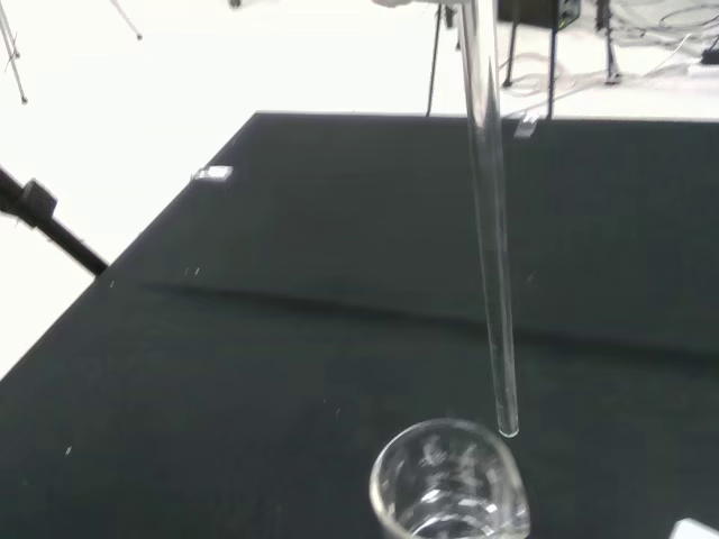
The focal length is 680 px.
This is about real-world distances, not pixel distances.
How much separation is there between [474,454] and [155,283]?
0.382 m

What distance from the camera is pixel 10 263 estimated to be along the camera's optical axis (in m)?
2.000

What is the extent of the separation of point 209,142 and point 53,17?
1.836 meters

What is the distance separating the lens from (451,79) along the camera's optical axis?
2500 mm

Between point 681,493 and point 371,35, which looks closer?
point 681,493

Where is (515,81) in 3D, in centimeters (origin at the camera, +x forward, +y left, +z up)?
(240.1, -53.0, 66.0)

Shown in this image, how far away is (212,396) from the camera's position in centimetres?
51.6

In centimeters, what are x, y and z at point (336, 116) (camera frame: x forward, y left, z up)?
(83.8, 3.2, 18.9)

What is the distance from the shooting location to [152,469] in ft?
1.553

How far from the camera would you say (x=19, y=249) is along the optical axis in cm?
205.0

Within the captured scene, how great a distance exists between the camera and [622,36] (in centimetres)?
255.9

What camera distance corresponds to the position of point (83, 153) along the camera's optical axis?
2.449 metres

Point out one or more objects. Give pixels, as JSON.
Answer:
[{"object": "glass rod", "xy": [491, 225]}]

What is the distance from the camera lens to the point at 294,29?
121.84 inches

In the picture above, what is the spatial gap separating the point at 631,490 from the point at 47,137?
8.600ft

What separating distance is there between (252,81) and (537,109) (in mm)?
1143

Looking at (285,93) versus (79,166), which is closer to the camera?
(79,166)

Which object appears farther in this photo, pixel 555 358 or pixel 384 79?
pixel 384 79
